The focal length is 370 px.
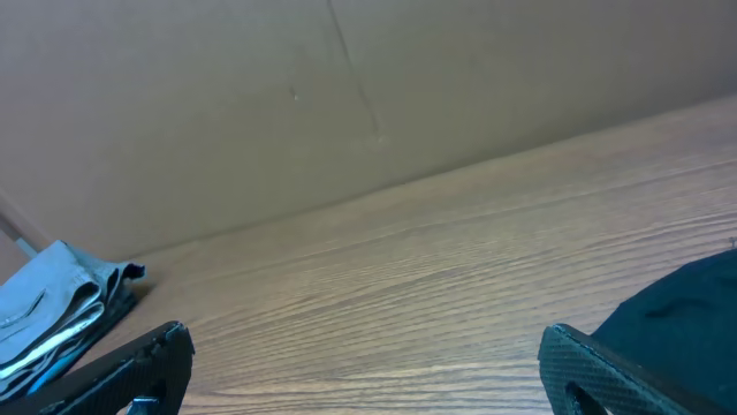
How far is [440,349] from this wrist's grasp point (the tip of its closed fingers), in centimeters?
24.8

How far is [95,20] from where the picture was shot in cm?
55.4

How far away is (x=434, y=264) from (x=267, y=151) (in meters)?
0.36

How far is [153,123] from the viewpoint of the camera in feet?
2.09

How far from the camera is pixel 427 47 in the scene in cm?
52.6

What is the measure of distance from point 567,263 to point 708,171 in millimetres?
198

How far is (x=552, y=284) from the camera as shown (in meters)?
0.34

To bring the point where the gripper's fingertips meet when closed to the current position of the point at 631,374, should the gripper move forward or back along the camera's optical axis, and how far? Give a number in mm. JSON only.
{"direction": "back", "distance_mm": 29}

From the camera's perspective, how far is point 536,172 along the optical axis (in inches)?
20.35

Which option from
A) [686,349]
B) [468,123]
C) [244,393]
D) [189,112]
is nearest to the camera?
[686,349]

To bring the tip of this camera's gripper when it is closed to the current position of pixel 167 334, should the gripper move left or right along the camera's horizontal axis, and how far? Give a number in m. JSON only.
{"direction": "left", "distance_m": 0.044}

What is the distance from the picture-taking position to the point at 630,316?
0.890 feet

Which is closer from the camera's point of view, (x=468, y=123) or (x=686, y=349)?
(x=686, y=349)

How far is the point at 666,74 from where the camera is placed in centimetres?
51.2

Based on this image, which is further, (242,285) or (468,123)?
(468,123)

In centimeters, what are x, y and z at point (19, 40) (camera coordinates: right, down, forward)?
(-54.5, -26.0, 58.4)

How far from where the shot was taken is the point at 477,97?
55.6cm

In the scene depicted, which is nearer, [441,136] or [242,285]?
[242,285]

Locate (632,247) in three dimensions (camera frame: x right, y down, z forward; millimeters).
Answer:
(243, 37, 336)

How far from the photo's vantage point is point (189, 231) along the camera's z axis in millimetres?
764

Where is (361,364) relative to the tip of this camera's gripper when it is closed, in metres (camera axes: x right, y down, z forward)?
(-0.004, 0.107, 0.239)

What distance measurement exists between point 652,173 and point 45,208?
3.495ft

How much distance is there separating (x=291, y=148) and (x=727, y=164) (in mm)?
561

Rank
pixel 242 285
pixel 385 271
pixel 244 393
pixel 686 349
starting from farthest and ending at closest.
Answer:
pixel 242 285, pixel 385 271, pixel 244 393, pixel 686 349

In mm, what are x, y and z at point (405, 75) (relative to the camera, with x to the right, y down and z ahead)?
(60, -192, 550)

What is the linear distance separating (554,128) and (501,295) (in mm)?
342

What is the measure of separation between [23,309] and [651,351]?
79.1cm
